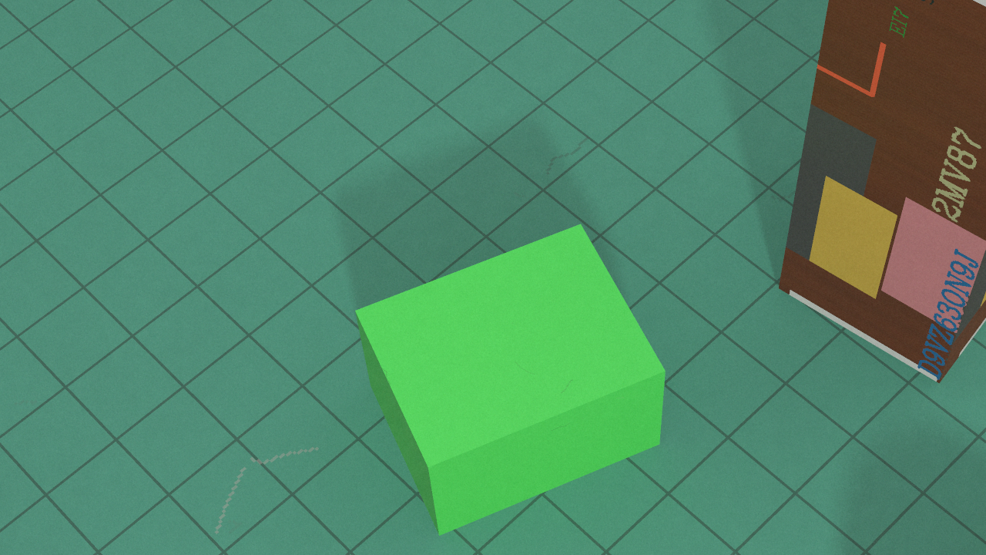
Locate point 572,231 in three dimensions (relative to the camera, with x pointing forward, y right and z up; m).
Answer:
(0.309, 0.014, 0.008)

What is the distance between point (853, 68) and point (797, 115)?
8.4 centimetres

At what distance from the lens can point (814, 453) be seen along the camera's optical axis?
312mm

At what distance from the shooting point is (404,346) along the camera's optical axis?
0.974 ft

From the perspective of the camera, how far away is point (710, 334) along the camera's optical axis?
32.7 centimetres

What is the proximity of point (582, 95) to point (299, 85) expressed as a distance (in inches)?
2.39

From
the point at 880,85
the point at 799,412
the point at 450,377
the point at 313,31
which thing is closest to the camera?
the point at 880,85

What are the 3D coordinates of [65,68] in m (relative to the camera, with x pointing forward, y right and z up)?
(0.371, -0.093, 0.045)

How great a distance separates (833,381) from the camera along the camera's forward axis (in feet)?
1.05

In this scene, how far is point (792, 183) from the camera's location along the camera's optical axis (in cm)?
34.5

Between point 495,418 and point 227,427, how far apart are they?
59 mm

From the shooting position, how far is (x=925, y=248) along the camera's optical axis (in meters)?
0.29

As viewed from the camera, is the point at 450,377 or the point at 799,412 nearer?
the point at 450,377

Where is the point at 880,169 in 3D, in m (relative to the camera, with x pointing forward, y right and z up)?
(0.284, 0.064, 0.018)

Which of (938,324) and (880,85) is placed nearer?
(880,85)

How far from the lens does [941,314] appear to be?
0.990 ft

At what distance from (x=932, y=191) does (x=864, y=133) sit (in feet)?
0.05

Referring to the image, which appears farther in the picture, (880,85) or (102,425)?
(102,425)

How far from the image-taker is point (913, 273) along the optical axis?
29.9cm

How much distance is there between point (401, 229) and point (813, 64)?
95mm

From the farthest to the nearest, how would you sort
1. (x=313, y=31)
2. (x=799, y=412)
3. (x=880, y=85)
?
(x=313, y=31), (x=799, y=412), (x=880, y=85)

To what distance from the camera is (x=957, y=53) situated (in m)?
0.25

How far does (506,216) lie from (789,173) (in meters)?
0.06
